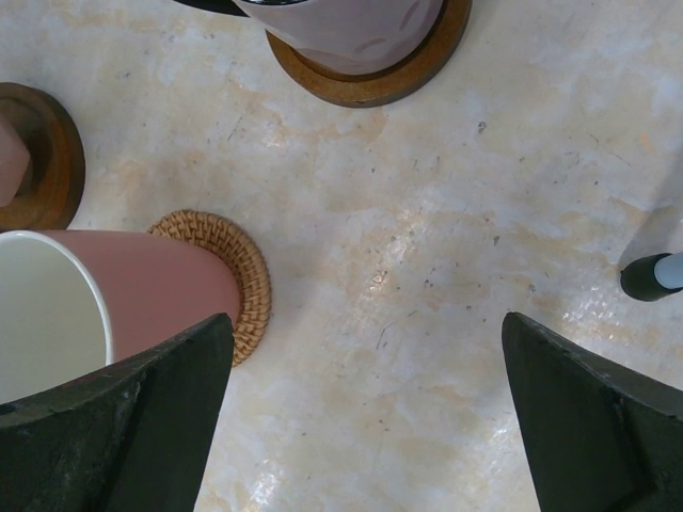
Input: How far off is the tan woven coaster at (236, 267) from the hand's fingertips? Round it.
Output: about 14 centimeters
